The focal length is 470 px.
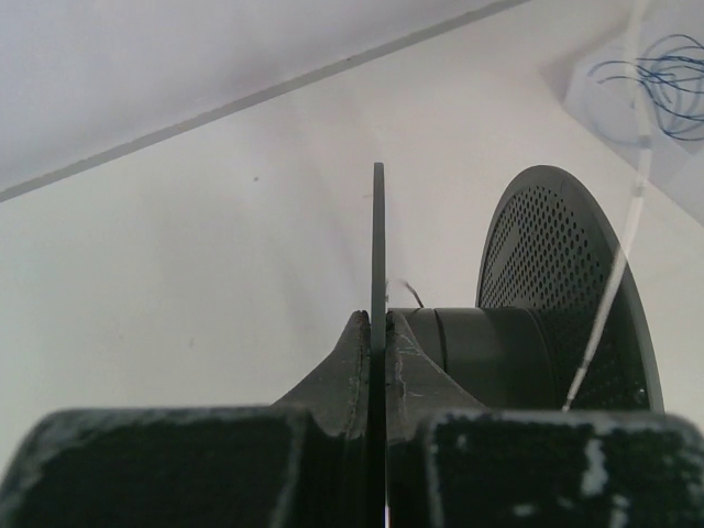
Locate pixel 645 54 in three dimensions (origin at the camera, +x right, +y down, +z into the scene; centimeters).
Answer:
(32.6, -23.3, 50.0)

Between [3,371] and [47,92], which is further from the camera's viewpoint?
[47,92]

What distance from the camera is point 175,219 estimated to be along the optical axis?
51.3 cm

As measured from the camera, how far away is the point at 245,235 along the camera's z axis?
0.491m

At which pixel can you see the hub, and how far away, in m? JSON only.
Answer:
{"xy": [488, 352], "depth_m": 0.169}

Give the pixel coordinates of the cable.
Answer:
(637, 204)

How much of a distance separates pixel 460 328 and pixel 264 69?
489 millimetres

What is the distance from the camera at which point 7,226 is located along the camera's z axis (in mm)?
543

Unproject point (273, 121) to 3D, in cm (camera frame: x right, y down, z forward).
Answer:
(-8.9, -16.4, 55.2)

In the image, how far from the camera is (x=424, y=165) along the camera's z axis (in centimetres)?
49.6

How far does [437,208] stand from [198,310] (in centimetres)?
25.3

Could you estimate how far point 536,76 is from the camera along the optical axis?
20.66 inches

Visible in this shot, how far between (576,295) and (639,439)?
0.407ft

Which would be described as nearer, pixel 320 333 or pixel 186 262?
pixel 320 333

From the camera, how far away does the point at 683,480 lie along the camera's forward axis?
29 mm

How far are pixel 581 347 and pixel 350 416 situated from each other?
0.099m

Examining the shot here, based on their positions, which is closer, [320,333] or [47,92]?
[320,333]

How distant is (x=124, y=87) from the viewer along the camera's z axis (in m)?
0.527

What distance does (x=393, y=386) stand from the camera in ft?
0.286
